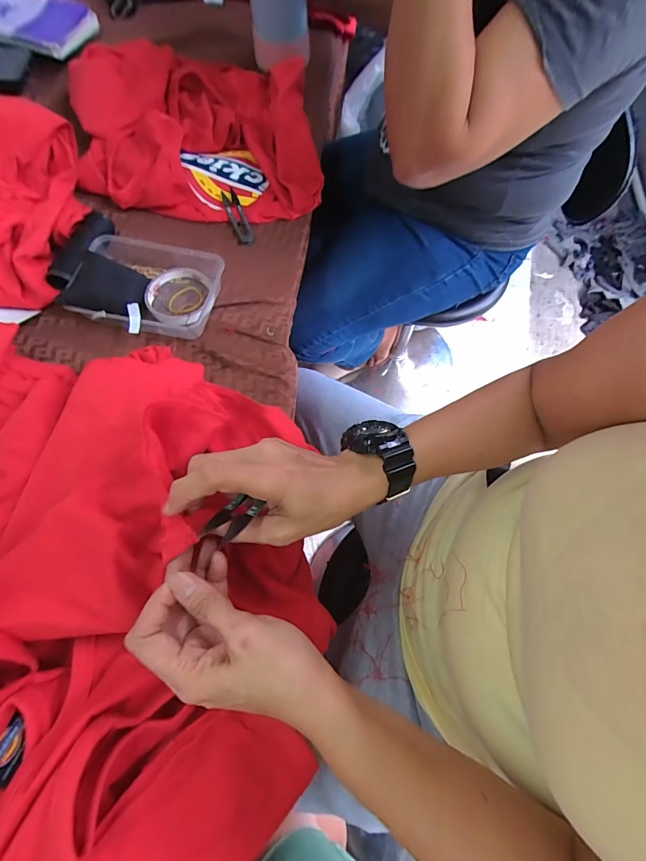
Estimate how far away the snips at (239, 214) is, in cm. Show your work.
Edge pixels: (223, 190), (247, 245)
Actual size ~ 8.7 cm
Size in the image = sqrt((247 - 223)**2 + (245 - 190)**2) = 60 px
Focal length ~ 380 px
Distance = focal length * actual size / size in the image = 380 * 8.7 / 60 = 55.1 cm
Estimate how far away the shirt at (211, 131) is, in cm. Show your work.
Edge pixels: (78, 161), (320, 161)
Actual size ~ 36.5 cm
Size in the image = 320 - 78 = 242 px
Distance = focal length * actual size / size in the image = 380 * 36.5 / 242 = 57.3 cm
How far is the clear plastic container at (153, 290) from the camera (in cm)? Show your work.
Edge pixels: (75, 274), (216, 301)
Actual size ~ 18.1 cm
Size in the image = sqrt((216 - 75)**2 + (301 - 274)**2) = 144 px
Distance = focal length * actual size / size in the image = 380 * 18.1 / 144 = 47.8 cm
